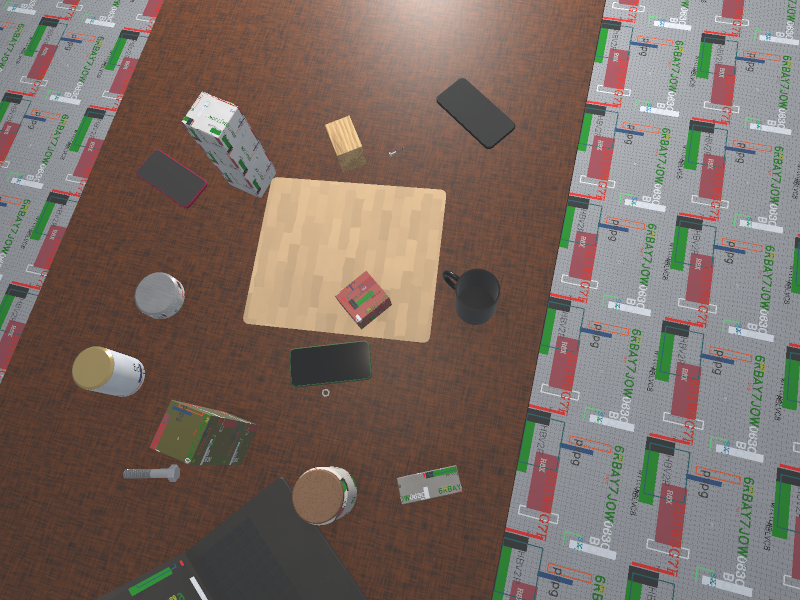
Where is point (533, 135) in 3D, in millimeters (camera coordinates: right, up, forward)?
(264, 326, 1135)

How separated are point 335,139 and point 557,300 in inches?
39.16

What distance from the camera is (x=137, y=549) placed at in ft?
3.221

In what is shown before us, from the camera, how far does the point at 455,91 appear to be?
116.8 centimetres

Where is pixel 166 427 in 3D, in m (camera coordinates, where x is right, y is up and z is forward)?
(-0.335, -0.183, 0.823)

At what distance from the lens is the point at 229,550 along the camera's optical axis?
95.7 centimetres

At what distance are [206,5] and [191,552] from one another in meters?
1.141

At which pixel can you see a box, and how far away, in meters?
(230,143), 0.974 meters

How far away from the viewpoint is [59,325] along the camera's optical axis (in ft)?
3.638

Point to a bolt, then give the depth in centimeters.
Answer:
(154, 473), 99.5 centimeters

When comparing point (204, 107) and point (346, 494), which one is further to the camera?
point (204, 107)

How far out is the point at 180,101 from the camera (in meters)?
1.229

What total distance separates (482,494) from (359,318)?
0.363 metres

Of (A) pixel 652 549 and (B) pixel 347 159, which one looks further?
(A) pixel 652 549

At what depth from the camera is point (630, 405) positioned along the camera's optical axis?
1.704 m

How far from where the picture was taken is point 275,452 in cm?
100.7

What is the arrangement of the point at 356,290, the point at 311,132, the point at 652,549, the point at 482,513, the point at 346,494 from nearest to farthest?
the point at 346,494 → the point at 482,513 → the point at 356,290 → the point at 311,132 → the point at 652,549

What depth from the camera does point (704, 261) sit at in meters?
1.804

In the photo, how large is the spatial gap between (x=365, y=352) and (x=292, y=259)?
0.776 ft
